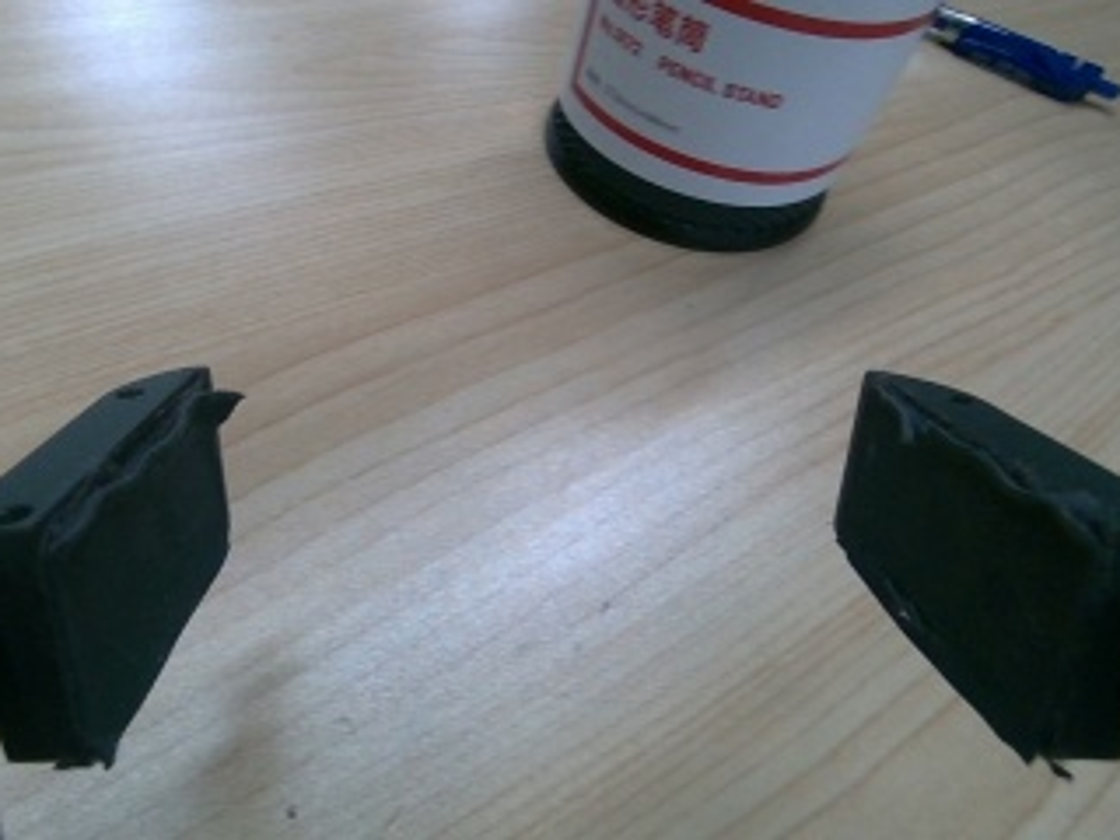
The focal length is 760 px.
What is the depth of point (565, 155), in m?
0.21
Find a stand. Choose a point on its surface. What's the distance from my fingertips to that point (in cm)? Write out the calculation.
Where the fingertips would meet: pixel (554, 434), depth: about 11.2 cm
Stand: pixel (736, 106), depth: about 17.3 cm
Forward = object depth - fingertip depth = 17.3 - 11.2 = 6.1 cm
Right of the fingertips: about 4.7 cm
Down from the fingertips: about -7.4 cm
Straight-line distance = sqrt(forward^2 + right^2 + down^2) = sqrt(6.1^2 + 4.7^2 + (-7.4)^2) = 10.7 cm
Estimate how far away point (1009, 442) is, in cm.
7.5
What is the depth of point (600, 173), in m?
0.20
